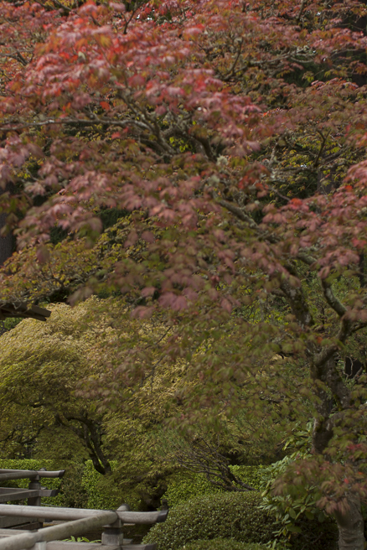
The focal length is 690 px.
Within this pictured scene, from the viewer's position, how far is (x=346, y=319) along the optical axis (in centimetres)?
553

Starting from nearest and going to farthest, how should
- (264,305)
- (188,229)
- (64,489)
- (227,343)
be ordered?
(188,229) < (227,343) < (264,305) < (64,489)

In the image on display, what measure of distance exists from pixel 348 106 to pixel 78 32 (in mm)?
3305

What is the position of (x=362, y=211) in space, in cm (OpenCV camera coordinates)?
(127, -45, 502)

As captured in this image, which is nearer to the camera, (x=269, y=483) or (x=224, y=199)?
(x=224, y=199)

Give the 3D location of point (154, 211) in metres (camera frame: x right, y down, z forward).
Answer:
(-0.17, -0.36, 4.05)

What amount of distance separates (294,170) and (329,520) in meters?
4.20

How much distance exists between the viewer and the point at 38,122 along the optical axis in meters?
4.70

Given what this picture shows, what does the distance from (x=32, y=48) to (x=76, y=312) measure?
7.03m

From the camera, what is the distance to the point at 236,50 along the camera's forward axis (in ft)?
20.9

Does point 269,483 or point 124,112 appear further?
point 269,483

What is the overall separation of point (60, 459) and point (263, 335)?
28.6 feet

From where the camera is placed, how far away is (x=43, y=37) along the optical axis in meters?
5.62

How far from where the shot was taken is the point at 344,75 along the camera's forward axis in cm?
720

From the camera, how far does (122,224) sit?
6.94 metres

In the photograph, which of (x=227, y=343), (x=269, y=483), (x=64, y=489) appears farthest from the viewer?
(x=64, y=489)

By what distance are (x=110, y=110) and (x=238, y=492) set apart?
525cm

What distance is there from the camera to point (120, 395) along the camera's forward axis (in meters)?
6.26

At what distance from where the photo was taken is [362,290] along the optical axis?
6.04 metres

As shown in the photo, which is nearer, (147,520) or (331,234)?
(331,234)

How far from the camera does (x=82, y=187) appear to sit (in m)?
4.32

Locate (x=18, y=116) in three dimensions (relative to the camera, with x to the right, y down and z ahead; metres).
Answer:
(-1.16, -1.11, 4.94)

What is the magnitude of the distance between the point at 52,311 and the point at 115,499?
3.66 metres
